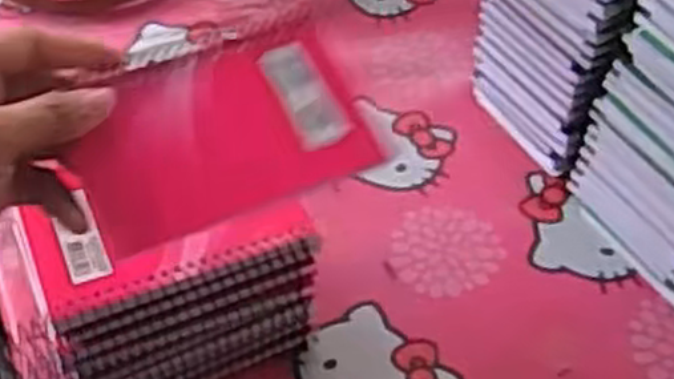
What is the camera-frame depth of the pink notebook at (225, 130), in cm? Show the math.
Edges: (70, 180), (346, 85)
Real size across the line of sight ≈ 12.6 cm
Size in the image = sqrt((346 - 70)^2 + (180 - 85)^2) = 292 px
Focal length ≈ 1040 px
Distance = focal length * real size / size in the image = 1040 * 12.6 / 292 = 44.9 cm
